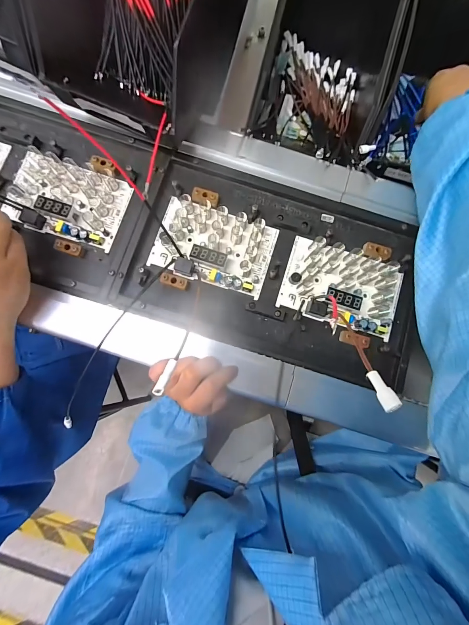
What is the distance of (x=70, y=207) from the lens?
0.32 metres

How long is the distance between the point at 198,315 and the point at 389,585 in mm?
258

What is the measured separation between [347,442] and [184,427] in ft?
1.03

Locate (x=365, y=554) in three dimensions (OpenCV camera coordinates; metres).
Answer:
(0.090, 0.167, 0.191)

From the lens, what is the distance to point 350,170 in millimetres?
342

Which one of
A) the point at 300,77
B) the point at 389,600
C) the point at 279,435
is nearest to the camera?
the point at 389,600

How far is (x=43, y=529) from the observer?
3.105ft

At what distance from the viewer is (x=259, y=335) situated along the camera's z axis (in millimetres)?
319

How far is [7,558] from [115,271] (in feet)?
3.90

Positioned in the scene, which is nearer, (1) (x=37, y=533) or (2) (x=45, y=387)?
(2) (x=45, y=387)

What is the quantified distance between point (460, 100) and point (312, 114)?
20.9 centimetres

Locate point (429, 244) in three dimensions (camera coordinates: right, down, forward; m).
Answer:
(0.197, -0.069, 0.280)

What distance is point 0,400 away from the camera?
284 mm

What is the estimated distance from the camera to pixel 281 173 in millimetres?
343

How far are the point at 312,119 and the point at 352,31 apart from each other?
148 mm

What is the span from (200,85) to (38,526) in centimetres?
133.4

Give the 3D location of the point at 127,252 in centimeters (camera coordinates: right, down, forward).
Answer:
(-12.3, -6.9, 31.9)

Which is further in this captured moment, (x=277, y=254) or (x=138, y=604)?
(x=277, y=254)

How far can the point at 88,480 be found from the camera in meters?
1.03

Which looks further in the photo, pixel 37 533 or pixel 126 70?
pixel 37 533

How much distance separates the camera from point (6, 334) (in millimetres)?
280

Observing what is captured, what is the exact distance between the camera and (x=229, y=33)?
13.23 inches

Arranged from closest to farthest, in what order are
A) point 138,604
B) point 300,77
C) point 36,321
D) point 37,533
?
point 138,604
point 36,321
point 300,77
point 37,533
